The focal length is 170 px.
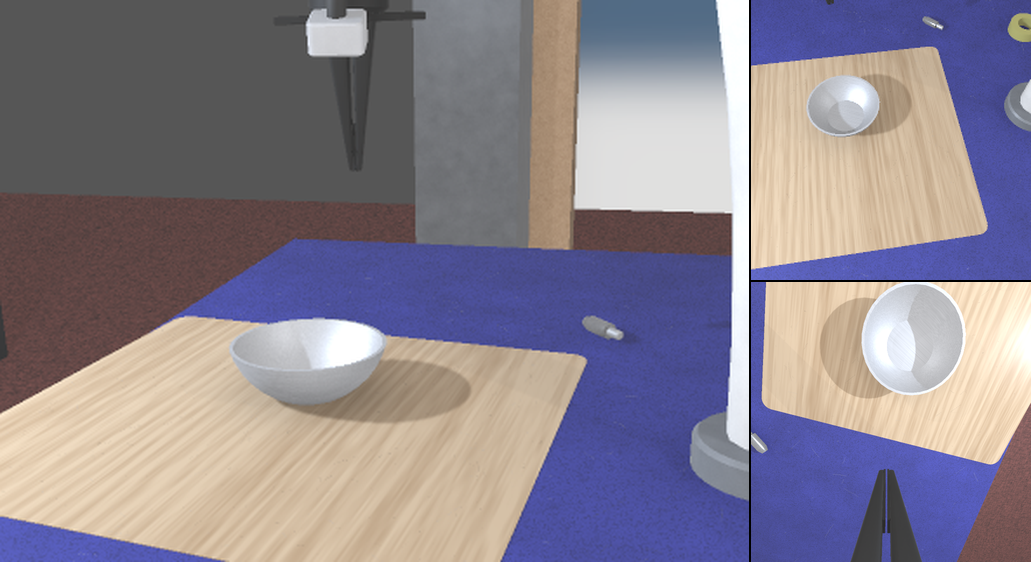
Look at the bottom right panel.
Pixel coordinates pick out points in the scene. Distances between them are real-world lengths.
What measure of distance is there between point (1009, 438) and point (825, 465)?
303 mm

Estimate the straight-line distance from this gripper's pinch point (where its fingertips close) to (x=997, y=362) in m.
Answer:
0.225

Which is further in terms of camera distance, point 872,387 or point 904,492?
point 904,492

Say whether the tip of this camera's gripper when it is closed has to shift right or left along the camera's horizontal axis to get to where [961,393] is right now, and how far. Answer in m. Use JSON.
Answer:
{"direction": "right", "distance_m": 0.106}

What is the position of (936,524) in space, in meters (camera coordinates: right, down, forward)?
(0.088, 0.199, 0.327)

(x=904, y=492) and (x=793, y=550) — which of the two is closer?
(x=904, y=492)

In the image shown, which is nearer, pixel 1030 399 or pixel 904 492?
pixel 1030 399

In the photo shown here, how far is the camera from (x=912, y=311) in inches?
8.01

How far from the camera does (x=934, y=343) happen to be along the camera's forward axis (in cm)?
21.9

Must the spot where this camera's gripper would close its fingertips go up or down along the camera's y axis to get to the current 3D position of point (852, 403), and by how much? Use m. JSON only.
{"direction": "up", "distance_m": 0.062}

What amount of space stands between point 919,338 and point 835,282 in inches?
4.69

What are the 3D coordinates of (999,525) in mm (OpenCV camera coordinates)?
(851, 808, 1324)

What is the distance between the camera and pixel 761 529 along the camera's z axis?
0.326m

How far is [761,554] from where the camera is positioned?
13.73 inches

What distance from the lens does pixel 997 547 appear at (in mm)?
1401

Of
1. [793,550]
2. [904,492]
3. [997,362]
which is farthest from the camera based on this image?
[793,550]

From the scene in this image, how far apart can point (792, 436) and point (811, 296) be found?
195mm

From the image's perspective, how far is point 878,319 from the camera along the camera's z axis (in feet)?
0.640

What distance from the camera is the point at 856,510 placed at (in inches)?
12.36

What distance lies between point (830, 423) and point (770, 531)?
0.265m

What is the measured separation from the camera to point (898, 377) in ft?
0.735

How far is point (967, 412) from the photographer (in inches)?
10.03

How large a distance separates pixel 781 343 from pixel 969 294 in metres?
0.247

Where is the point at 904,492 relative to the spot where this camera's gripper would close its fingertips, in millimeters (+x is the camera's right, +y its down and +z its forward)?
(27, 91, 192)

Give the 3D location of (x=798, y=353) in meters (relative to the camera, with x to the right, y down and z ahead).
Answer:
(-0.124, -0.092, 0.227)

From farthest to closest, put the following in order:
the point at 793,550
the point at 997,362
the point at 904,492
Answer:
the point at 793,550 → the point at 904,492 → the point at 997,362

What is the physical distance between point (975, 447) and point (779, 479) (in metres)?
0.334
